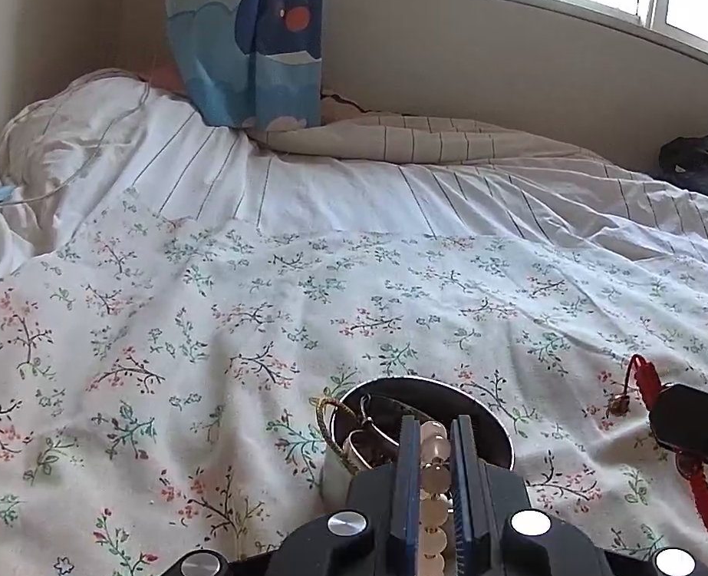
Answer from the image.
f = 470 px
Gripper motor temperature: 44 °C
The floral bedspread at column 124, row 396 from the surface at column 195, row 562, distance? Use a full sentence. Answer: From the floral bedspread at column 124, row 396 to the surface at column 195, row 562 it is 0.241 m.
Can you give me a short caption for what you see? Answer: Gripper holding beads over a bed
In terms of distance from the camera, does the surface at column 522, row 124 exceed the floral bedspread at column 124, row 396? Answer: yep
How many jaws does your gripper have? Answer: Your gripper has two jaws.
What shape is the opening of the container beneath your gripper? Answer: Round
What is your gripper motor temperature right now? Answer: My gripper motor is at 44 °C.
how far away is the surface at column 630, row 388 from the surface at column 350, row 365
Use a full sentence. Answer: The estimated distance from the surface at column 630, row 388 to the surface at column 350, row 365 is 0.218 m.
